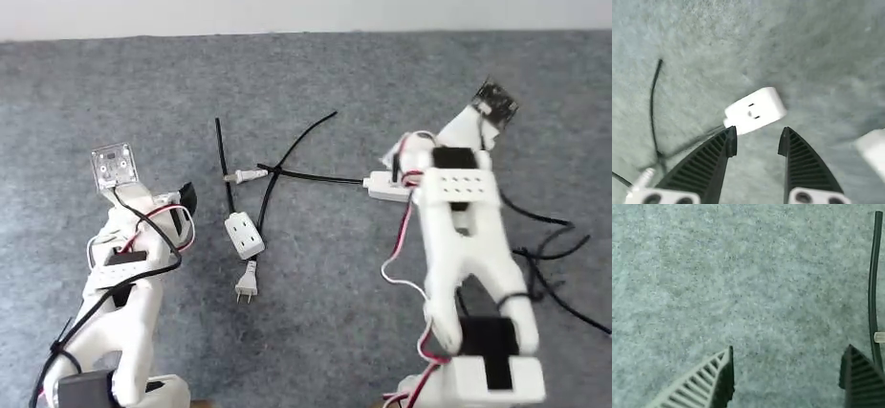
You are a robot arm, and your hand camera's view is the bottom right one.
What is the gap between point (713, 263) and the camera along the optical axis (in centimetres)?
19.9

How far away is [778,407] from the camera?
16.1 cm

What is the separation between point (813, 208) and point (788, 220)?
0.025 m

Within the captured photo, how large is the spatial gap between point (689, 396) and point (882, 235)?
0.623 ft

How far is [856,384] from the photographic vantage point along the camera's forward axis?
100 millimetres

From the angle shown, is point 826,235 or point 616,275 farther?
point 826,235

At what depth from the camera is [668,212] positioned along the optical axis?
0.709 feet

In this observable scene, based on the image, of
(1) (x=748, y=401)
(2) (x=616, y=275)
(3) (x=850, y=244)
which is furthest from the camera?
(3) (x=850, y=244)

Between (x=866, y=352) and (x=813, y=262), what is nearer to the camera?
(x=866, y=352)

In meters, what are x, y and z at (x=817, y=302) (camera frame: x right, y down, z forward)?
(0.045, -0.002, 0.191)

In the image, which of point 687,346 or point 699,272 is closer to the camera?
point 687,346

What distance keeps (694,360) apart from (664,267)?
0.066 meters

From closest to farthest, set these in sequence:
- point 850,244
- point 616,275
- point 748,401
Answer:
point 748,401 < point 616,275 < point 850,244

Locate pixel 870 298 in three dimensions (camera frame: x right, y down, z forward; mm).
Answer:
(80, -5, 191)

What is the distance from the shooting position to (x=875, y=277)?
7.86 inches

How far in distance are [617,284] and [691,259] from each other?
48 millimetres

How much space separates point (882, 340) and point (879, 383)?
0.080 meters

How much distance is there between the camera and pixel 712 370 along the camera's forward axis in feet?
0.364

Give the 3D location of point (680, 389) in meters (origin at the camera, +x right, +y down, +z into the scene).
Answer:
(-0.022, 0.027, 0.099)

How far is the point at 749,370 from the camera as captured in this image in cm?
16.9

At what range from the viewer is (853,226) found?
221 millimetres

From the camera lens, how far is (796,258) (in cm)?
20.5

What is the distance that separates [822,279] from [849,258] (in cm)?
2.8
